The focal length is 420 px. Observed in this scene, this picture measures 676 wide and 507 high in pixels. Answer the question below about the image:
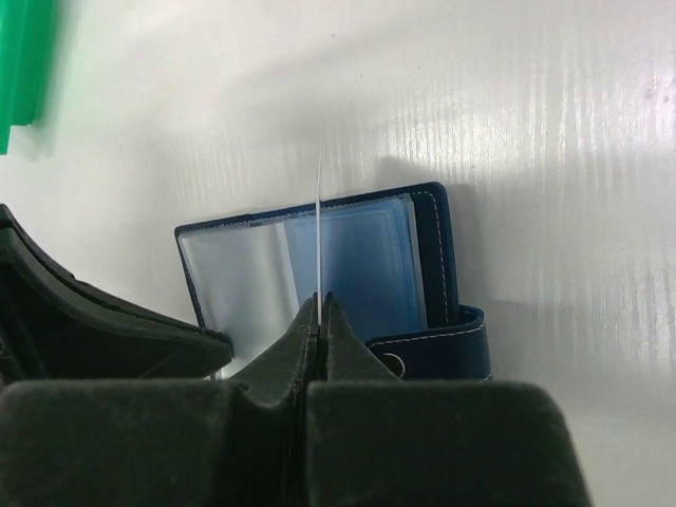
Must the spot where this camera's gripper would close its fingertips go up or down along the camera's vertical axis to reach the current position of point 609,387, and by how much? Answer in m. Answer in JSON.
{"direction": "down", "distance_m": 0.024}

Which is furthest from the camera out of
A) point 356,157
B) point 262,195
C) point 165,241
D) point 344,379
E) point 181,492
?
point 165,241

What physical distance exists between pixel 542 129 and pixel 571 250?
1.60 inches

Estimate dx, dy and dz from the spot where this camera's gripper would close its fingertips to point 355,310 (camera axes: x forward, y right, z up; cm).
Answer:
(1.2, 1.2, -0.1)

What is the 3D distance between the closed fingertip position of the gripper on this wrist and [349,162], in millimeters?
64

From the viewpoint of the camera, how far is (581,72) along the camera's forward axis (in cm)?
12.6

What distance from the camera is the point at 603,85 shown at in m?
0.123

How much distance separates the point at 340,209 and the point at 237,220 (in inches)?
2.75

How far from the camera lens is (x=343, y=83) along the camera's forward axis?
0.169 meters

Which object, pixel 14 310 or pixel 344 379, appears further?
pixel 14 310

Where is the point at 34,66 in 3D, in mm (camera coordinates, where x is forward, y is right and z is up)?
(274, -205, 127)

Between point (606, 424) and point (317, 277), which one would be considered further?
point (317, 277)

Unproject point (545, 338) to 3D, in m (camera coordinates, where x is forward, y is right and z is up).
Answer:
(0.143, 0.071, -0.029)

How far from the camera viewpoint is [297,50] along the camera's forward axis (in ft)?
0.585

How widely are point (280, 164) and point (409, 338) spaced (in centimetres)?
10.2

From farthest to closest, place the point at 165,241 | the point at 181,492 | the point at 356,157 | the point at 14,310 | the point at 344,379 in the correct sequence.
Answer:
the point at 165,241 → the point at 356,157 → the point at 14,310 → the point at 344,379 → the point at 181,492

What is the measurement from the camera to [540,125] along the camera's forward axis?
13.4 centimetres

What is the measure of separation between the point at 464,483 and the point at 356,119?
157 millimetres

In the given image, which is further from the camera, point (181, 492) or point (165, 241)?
point (165, 241)

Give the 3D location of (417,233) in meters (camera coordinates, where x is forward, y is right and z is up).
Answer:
(0.152, 0.028, 0.008)

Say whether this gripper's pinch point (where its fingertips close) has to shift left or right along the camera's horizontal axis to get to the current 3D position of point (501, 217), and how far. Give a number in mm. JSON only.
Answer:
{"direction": "right", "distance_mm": 62}

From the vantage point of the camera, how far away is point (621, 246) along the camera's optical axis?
127 millimetres

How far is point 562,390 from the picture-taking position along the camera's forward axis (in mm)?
143

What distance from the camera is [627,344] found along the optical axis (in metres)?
0.130

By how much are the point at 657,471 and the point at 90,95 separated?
345 mm

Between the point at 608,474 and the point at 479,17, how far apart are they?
161mm

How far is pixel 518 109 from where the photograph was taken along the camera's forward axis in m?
0.137
